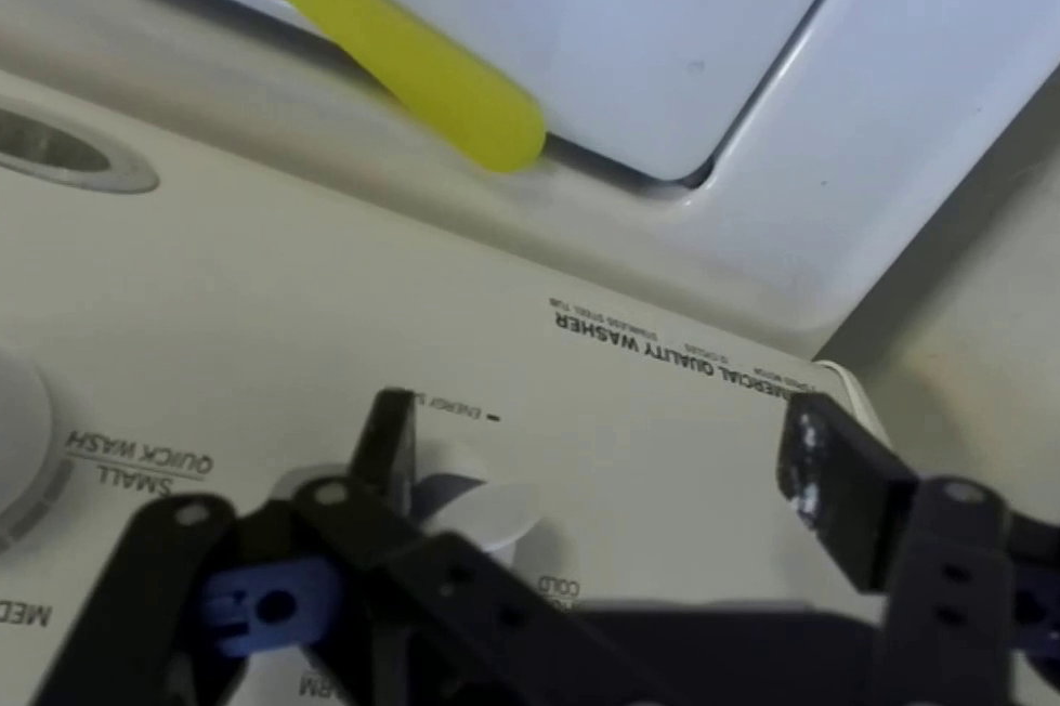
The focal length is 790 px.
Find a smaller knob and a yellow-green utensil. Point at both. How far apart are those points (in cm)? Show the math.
Smaller knob: pixel (487, 511), depth ≈ 15.8 cm
Yellow-green utensil: pixel (430, 72), depth ≈ 20.7 cm
Difference in the image plane ≈ 10.5 cm
Depth difference = 20.7 - 15.8 = 4.9 cm
Straight-line distance = sqrt(difference in the image plane^2 + depth difference^2) = sqrt(10.5^2 + 4.9^2) = 11.6 cm
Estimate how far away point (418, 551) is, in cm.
9.6
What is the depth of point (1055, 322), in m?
0.287
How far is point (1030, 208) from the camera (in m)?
0.298
